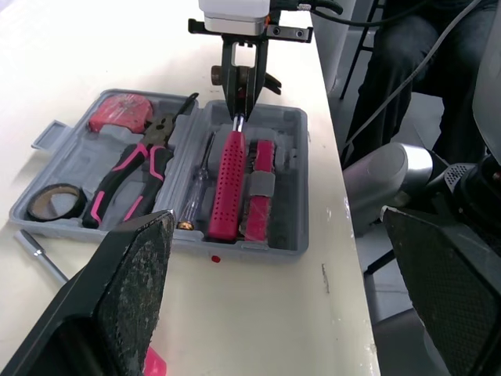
Which way should the tape roll slide to get closer to the centre of the photo, right or left? Answer: Right
If the robot turned its wrist camera as little as possible so that the tape roll just slipped out of view, would it turn right or left? Answer: Right
